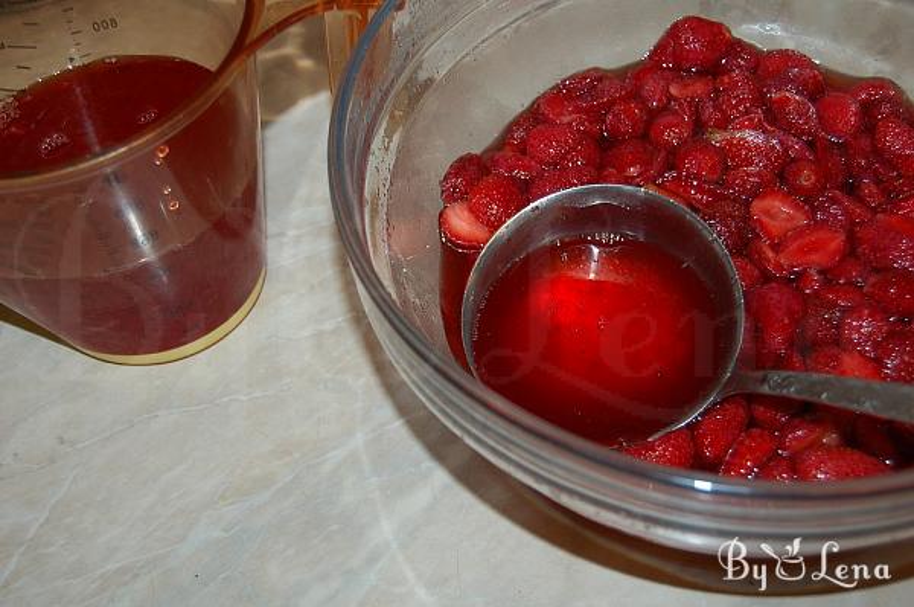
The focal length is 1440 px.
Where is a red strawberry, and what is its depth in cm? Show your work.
Pixel: (837, 464)
Endpoints: (794, 464), (888, 468)
Apparent span = sqrt((888 - 794)^2 + (468 - 464)^2) = 94 px
Actual span: about 2.9 cm
Distance = focal length * actual span / apparent span = 1440 * 2.9 / 94 = 44.4 cm
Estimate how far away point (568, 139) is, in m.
0.519
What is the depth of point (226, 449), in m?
0.491
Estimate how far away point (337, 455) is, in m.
0.490
